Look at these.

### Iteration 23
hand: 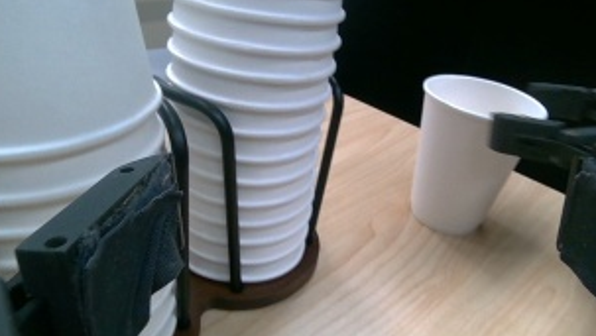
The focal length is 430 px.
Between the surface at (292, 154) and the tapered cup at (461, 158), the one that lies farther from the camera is the tapered cup at (461, 158).
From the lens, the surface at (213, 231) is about 24.0 centimeters away.
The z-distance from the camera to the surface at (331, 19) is 19.8 centimeters.

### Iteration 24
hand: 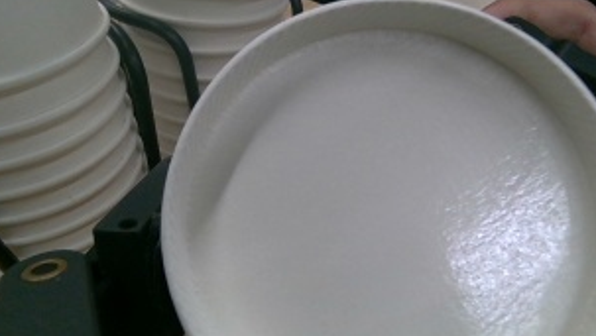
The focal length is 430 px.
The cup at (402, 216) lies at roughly 7.9 centimeters from the camera.
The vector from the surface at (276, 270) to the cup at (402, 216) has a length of 2.5 centimeters.
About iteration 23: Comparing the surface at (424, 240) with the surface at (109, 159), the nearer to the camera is the surface at (109, 159).
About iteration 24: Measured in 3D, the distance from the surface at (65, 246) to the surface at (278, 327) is 14.3 centimeters.
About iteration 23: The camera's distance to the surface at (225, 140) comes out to 20.2 centimeters.
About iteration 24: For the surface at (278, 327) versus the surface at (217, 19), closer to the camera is the surface at (278, 327).
